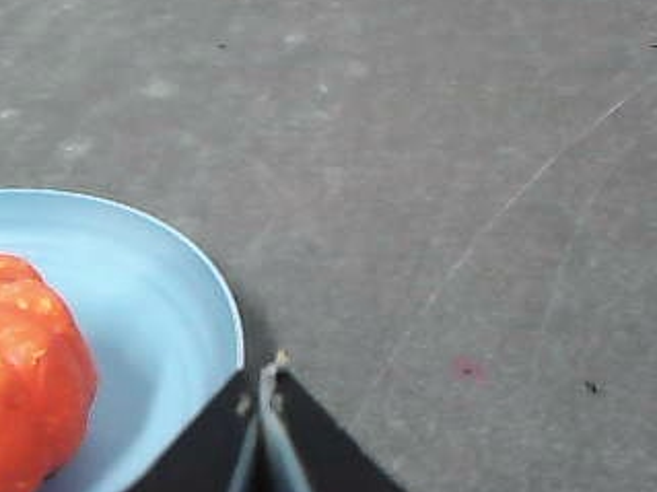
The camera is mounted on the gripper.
Along the viewing direction, how far away is pixel (68, 390), in centimeters?
24.4 cm
Let me know whether pixel (441, 208) is farther from the camera than 60 cm. Reply YES or NO.
NO
Which is nearer in depth, pixel (567, 64) or pixel (616, 406)?
pixel (616, 406)
